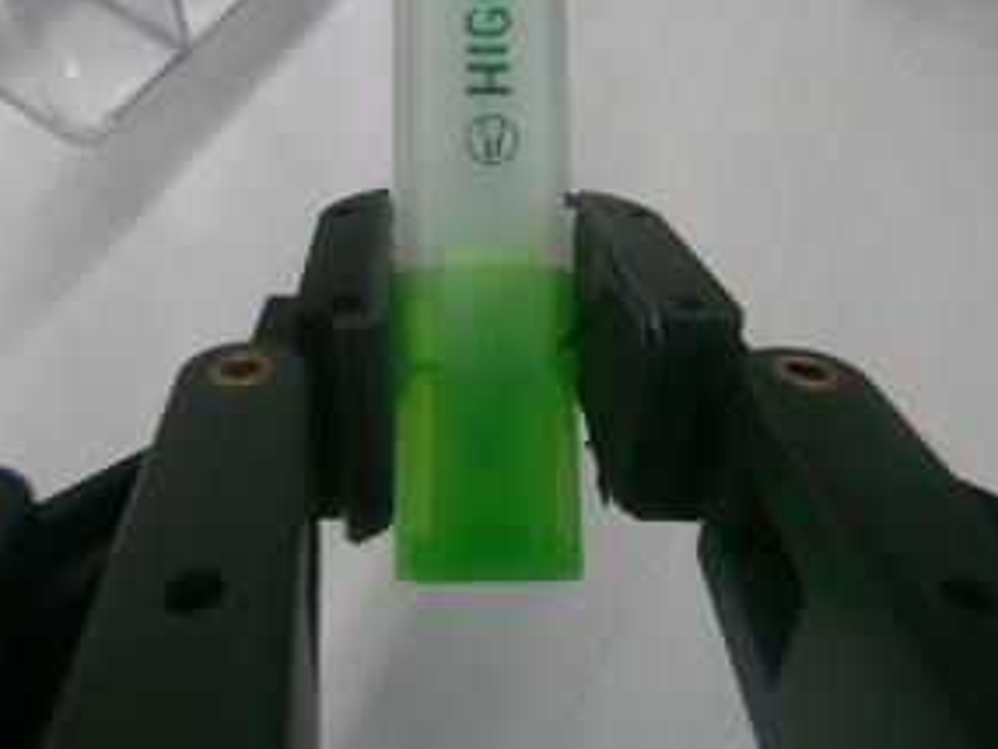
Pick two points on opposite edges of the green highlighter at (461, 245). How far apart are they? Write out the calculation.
Actual size ~ 2.2 cm
Edges: (392, 247), (571, 242)
Size in pixels = sqrt((571 - 392)**2 + (247 - 242)**2) = 179 px
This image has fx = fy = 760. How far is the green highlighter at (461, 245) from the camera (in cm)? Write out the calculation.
Distance from the camera = focal length * actual size / size in pixels = 760 * 2.2 / 179 = 9.3 cm
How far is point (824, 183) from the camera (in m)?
0.228
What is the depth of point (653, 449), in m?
0.080
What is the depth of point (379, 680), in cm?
16.0
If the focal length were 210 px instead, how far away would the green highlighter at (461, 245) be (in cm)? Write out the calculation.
Distance from the camera = focal length * actual size / size in pixels = 210 * 2.2 / 179 = 2.6 cm
